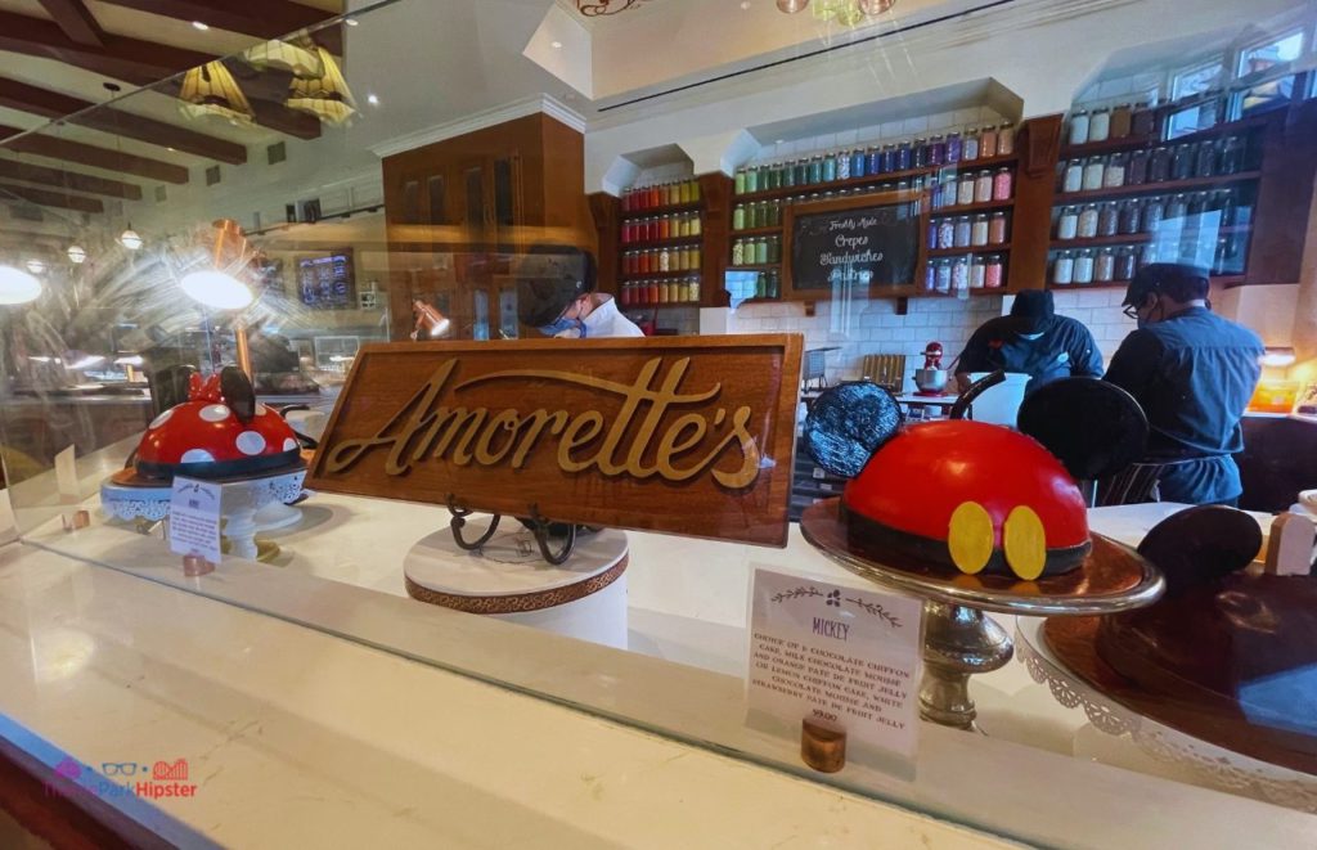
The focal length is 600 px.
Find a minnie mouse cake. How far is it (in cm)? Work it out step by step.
Location: (216, 435)
Edge pixels: (138, 445), (288, 427)
Size in the image = sqrt((288 - 138)**2 + (445 - 427)**2) = 151 px
Actual size ~ 23.1 cm
Depth = focal length * actual size / size in the image = 600 * 23.1 / 151 = 91.8 cm
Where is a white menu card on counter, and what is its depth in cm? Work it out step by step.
Location: (835, 662)
Edge pixels: (751, 593), (917, 728)
Size in the image = sqrt((917 - 751)**2 + (728 - 593)**2) = 214 px
Actual size ~ 15.4 cm
Depth = focal length * actual size / size in the image = 600 * 15.4 / 214 = 43.2 cm
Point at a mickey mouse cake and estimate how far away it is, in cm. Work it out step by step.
Location: (947, 489)
Edge pixels: (805, 434), (1089, 549)
Size in the image = sqrt((1089 - 805)**2 + (549 - 434)**2) = 306 px
Actual size ~ 23.7 cm
Depth = focal length * actual size / size in the image = 600 * 23.7 / 306 = 46.5 cm
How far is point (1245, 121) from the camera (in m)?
0.531
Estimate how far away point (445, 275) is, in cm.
102.8
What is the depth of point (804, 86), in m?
0.748
